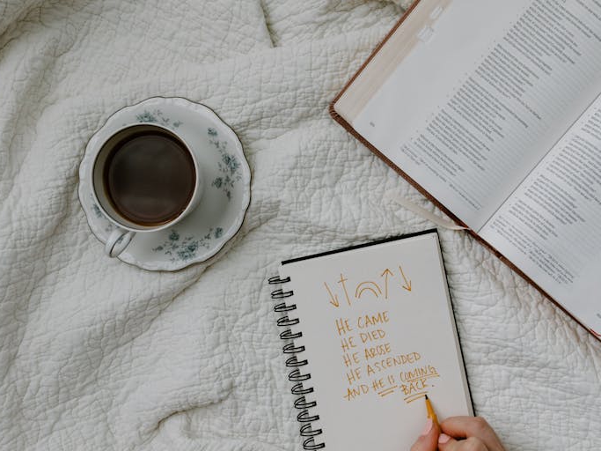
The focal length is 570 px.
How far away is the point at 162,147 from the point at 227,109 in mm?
109

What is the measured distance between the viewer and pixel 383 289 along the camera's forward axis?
2.34 ft

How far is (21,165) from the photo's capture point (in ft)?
2.42

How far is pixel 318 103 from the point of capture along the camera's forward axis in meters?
0.72

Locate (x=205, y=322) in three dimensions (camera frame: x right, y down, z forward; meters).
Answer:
(-0.12, 0.12, 0.73)

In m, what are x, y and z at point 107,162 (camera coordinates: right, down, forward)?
(-0.21, -0.07, 0.64)

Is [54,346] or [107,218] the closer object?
[107,218]

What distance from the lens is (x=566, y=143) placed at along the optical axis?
66cm

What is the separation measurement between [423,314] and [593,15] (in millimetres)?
395

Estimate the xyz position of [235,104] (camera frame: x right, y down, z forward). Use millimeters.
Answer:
(-81, -151, 718)

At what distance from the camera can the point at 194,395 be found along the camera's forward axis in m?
0.73

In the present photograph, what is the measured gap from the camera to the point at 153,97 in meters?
0.70

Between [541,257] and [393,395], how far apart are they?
0.81 feet

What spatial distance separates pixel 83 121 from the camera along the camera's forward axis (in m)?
0.72

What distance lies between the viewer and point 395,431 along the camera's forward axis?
709 millimetres

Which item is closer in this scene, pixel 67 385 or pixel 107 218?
pixel 107 218

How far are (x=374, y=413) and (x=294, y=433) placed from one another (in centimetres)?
11

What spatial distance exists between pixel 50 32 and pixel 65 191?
20 cm

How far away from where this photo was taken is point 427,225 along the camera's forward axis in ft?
2.35

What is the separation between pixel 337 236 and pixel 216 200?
0.52ft
